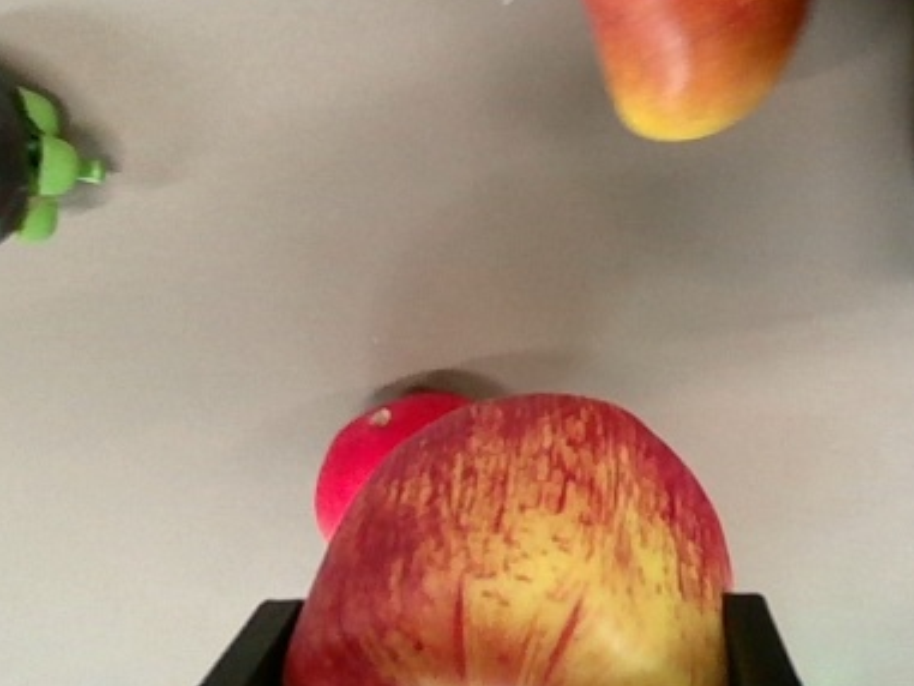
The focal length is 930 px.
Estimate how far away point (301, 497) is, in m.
0.415
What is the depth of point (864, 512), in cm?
41.2
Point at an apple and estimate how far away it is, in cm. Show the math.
Pixel: (504, 668)
Endpoints: (298, 621), (720, 621)
Apparent span = 720 − 298 = 422 px
Actual span ≈ 6.3 cm
Depth = focal length × actual span / apparent span = 930 × 6.3 / 422 = 13.9 cm
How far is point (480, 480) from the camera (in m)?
0.139
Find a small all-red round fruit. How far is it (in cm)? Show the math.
Pixel: (377, 430)
Endpoints: (314, 504), (432, 391)
Apparent span = √((432 − 314)² + (504 − 391)²) = 163 px
Actual span ≈ 6.0 cm
Depth = focal length × actual span / apparent span = 930 × 6.0 / 163 = 34.2 cm
